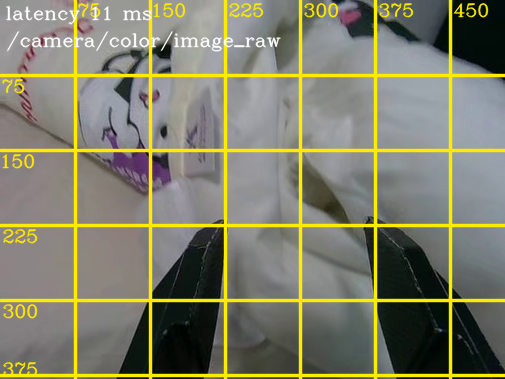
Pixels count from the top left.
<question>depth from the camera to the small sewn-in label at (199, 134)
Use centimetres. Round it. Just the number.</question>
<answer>18</answer>
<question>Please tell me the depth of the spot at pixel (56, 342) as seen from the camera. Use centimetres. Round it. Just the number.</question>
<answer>22</answer>
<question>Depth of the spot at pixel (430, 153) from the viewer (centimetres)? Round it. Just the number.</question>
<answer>13</answer>
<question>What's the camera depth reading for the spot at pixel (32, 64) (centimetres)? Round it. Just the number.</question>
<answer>31</answer>
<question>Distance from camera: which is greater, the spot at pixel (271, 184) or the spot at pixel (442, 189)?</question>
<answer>spot at pixel (271, 184)</answer>
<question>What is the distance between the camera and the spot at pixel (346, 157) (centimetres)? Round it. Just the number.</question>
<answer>15</answer>
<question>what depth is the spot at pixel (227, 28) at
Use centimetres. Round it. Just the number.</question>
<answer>20</answer>
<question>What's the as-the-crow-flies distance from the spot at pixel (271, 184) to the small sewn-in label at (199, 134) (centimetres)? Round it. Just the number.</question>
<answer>5</answer>
